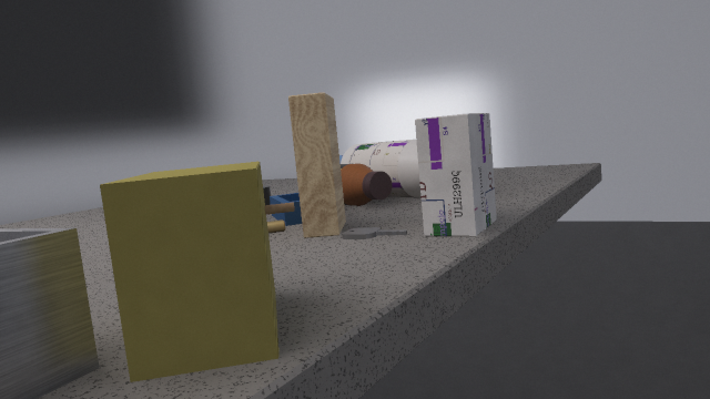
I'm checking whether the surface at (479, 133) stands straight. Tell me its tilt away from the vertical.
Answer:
0°.
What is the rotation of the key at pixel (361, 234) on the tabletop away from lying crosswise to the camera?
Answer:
23°.
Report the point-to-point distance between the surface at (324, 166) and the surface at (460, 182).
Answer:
11.0 centimetres.
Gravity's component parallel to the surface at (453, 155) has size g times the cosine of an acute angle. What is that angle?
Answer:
0°.
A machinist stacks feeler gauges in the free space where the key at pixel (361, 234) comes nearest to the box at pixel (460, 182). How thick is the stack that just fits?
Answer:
1.6 centimetres.
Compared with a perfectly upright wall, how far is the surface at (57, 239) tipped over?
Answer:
0°.
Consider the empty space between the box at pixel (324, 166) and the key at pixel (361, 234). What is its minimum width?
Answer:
0.7 centimetres.
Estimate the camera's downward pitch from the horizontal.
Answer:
7°.
